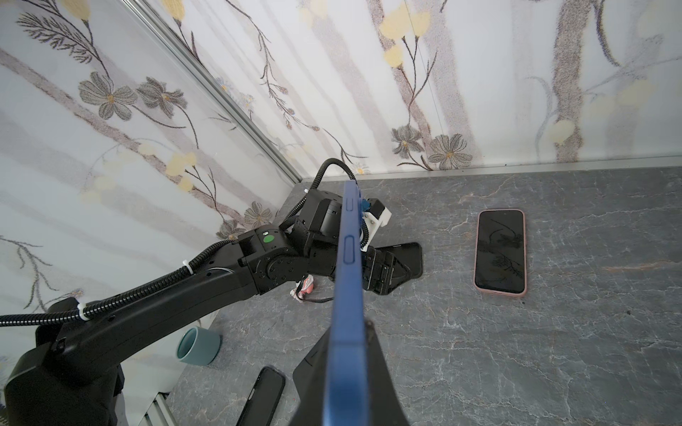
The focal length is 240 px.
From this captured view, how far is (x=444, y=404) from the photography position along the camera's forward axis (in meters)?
0.345

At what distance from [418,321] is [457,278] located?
0.328 feet

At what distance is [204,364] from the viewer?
0.615 metres

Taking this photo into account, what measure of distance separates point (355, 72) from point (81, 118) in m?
0.618

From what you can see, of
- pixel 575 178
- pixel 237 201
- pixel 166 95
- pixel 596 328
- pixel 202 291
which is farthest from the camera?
pixel 237 201

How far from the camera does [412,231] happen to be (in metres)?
0.539

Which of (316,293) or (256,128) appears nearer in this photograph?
(316,293)

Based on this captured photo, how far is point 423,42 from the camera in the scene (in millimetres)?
431

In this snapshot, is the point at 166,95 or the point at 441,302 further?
the point at 166,95

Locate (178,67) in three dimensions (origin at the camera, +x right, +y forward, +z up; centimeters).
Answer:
(-47.8, 66.8, 35.5)

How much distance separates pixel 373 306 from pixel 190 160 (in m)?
0.643

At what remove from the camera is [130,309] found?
0.862 feet

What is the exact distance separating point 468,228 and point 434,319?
0.179 m

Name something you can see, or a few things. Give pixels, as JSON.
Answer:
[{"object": "blue-edged phone", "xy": [346, 254]}]

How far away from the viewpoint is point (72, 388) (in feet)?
0.768

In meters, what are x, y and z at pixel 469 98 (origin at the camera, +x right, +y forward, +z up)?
(0.232, 0.471, 0.193)

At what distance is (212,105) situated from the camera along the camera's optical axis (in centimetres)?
74.4

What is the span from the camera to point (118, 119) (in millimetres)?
583
